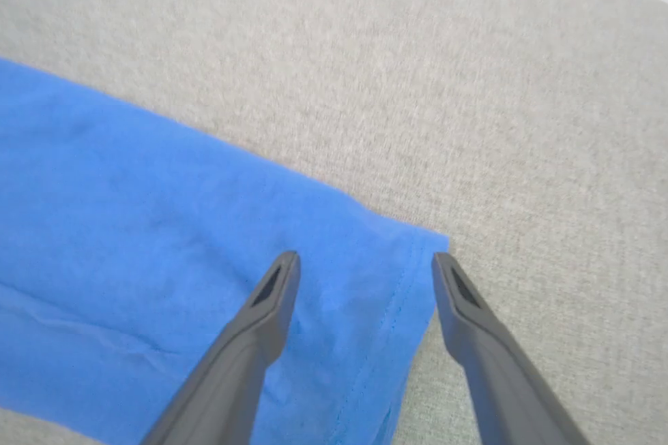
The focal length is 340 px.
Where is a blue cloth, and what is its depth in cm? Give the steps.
Location: (114, 223)
Opposite edges: (91, 436), (200, 133)
Size in the image = sqrt((200 - 91)^2 + (436 - 133)^2) = 322 px
Real size: about 13.9 cm
Depth = focal length * real size / size in the image = 340 * 13.9 / 322 = 14.7 cm
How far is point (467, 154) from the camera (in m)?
0.19
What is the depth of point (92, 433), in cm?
13.5
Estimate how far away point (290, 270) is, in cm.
9.6
